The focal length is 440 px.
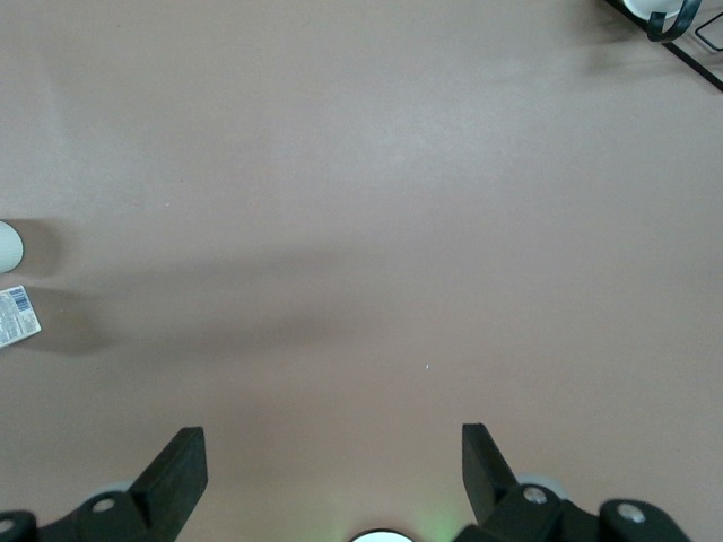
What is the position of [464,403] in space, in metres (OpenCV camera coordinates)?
(0.155, 0.202, 0.672)

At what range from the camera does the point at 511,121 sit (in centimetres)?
58.3

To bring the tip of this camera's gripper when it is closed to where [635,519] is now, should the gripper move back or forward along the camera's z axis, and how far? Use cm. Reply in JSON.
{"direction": "back", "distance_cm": 7.2}

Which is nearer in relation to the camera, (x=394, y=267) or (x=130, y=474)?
(x=394, y=267)

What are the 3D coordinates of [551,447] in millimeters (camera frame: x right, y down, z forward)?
(297, 277, 688)

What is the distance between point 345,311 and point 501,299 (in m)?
0.228

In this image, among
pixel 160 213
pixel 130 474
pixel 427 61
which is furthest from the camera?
pixel 130 474

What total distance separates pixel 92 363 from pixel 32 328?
0.096m

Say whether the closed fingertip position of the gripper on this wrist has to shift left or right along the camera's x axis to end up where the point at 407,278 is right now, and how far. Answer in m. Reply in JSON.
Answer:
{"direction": "right", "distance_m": 0.072}

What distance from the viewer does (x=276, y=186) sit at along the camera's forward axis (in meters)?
0.603

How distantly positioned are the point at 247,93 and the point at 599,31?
464 millimetres

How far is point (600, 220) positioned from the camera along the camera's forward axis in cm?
61.2

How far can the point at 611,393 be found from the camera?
2.190 feet

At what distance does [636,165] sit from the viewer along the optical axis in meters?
0.595

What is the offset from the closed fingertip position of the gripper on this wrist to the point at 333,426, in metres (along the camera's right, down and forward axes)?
(-0.037, 0.180, 0.517)

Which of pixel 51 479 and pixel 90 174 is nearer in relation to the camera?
pixel 90 174

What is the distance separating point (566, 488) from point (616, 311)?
0.304 meters

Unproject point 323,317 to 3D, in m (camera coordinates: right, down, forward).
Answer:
(-0.060, 0.066, 0.643)

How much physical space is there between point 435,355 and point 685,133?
458mm

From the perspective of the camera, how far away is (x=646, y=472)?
69.7 centimetres

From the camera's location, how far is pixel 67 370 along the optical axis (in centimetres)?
66.0

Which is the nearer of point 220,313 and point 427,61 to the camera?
point 427,61

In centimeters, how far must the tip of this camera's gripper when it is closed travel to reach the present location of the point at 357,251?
46.7

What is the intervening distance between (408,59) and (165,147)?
346 mm

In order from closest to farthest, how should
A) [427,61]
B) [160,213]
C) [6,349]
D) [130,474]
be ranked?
[427,61]
[160,213]
[6,349]
[130,474]

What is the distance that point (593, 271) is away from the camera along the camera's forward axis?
627 millimetres

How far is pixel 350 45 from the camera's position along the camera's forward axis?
1.849ft
